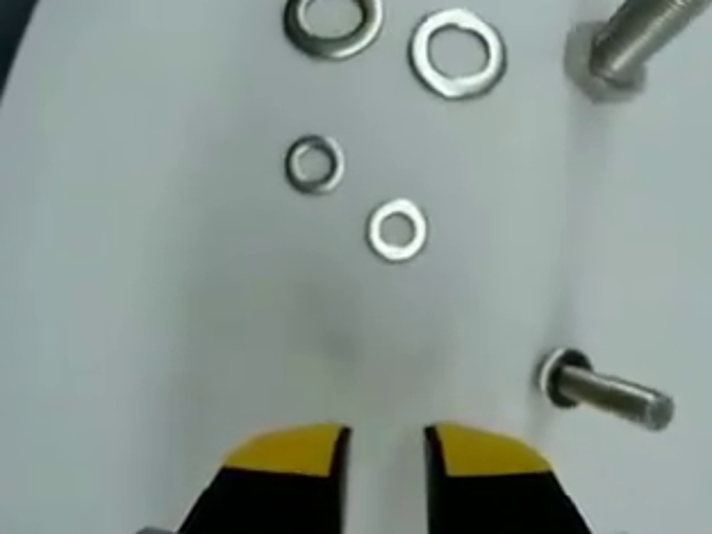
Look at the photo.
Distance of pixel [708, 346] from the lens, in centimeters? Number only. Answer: 14.6
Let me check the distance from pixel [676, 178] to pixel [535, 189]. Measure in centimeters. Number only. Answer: 6.1
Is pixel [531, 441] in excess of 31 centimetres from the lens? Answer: no
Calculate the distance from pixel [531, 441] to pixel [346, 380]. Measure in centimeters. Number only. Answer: 6.5
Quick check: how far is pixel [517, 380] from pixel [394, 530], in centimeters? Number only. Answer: 6.5
